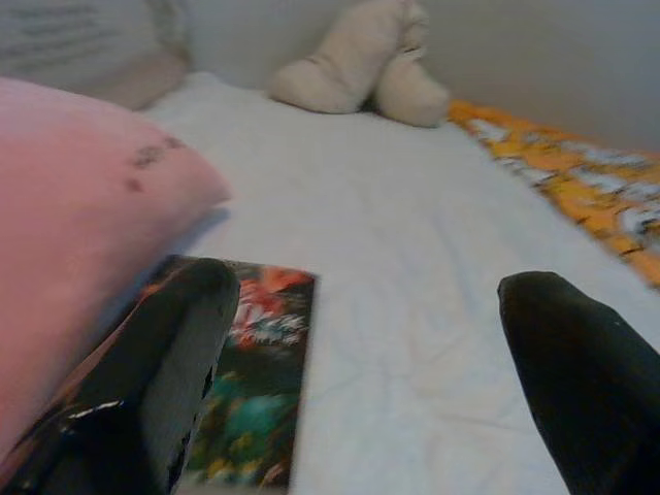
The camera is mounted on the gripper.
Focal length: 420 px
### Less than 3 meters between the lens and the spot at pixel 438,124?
yes

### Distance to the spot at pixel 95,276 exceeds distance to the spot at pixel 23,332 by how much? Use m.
approx. 0.045 meters

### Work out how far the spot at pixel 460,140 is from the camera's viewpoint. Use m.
approx. 1.032 meters

